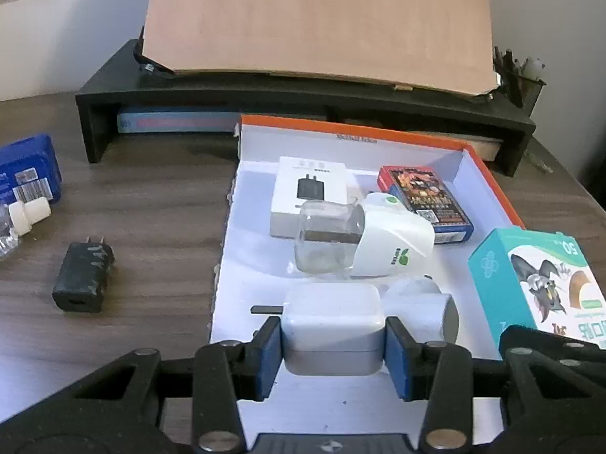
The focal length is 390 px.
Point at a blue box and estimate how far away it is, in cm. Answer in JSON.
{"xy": [21, 170], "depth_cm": 23.4}
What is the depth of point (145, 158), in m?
0.345
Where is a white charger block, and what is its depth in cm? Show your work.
Pixel: (331, 324)
Endpoints: (281, 329), (384, 329)
Size in pixels = 384 - 281 = 103 px
Real size: about 3.7 cm
Distance = focal length * real size / size in pixels = 390 * 3.7 / 103 = 14.0 cm
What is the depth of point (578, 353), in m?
0.111
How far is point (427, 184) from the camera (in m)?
0.346
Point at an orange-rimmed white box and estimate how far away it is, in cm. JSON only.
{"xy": [257, 273], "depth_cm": 26.4}
